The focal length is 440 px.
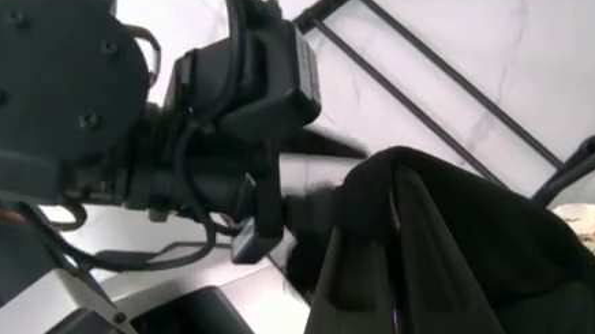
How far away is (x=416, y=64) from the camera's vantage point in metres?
1.117

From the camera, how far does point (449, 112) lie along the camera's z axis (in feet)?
3.502

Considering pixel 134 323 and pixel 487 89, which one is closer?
pixel 134 323

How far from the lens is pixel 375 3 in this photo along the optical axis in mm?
1185

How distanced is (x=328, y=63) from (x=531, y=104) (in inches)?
20.56

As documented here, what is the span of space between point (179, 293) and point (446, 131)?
70.6 centimetres

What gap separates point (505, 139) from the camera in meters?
1.033

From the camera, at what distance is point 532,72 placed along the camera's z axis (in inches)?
42.97

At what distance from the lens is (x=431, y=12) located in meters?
1.169

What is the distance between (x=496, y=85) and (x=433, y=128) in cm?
21.4

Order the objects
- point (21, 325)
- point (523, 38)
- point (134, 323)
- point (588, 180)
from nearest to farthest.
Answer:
point (21, 325), point (134, 323), point (588, 180), point (523, 38)

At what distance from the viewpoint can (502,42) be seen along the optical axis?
1125 mm

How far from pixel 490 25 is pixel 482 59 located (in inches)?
4.35

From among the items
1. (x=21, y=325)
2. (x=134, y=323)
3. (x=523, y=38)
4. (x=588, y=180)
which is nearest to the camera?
(x=21, y=325)

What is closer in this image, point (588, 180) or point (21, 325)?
point (21, 325)

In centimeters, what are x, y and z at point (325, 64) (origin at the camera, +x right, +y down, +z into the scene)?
(7.3, -25.7, 112.8)

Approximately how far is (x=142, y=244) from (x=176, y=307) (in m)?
0.305

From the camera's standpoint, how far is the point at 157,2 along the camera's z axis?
1.221 metres

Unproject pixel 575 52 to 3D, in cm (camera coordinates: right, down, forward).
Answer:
(73.0, -30.4, 110.3)

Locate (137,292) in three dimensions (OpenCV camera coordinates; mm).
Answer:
(-244, 194, 699)

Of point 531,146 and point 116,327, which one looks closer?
point 116,327

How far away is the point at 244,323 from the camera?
0.683 m
